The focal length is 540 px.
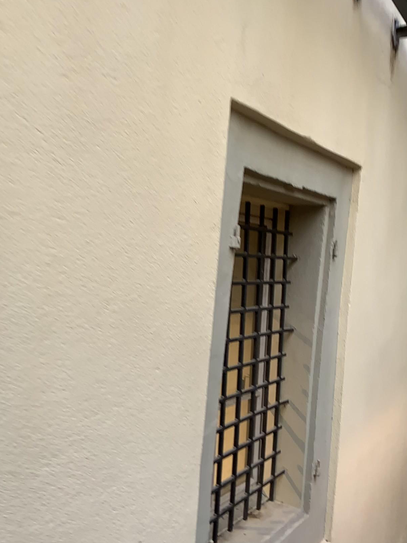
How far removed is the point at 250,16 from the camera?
4.95ft

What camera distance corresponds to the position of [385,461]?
3.26 m

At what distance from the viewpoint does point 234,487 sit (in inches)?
82.7

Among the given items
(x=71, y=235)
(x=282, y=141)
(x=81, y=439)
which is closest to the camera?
(x=71, y=235)

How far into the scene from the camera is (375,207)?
265 cm

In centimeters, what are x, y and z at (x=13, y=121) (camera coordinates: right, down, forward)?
(-32, -25, 89)

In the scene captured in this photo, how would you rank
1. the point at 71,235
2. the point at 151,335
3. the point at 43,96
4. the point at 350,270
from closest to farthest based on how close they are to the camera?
the point at 43,96
the point at 71,235
the point at 151,335
the point at 350,270

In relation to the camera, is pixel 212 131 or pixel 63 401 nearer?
pixel 63 401

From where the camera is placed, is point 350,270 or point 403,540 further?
point 403,540

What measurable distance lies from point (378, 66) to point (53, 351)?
221 cm

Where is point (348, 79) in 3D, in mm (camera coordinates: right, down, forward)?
(606, -806, 2233)

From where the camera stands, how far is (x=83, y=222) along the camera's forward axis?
3.45ft

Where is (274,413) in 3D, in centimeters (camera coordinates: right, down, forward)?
(32, 64, 241)

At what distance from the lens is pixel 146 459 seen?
130 cm

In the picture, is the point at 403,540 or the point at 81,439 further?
the point at 403,540

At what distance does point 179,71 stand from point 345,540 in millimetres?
2446

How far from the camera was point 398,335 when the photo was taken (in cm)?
324

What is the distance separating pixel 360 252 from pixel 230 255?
1.07 metres

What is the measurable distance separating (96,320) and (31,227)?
0.84 feet

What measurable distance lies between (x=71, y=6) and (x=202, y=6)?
45cm

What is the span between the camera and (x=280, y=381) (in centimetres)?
240

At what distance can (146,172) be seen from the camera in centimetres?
120

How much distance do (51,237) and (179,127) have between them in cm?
47
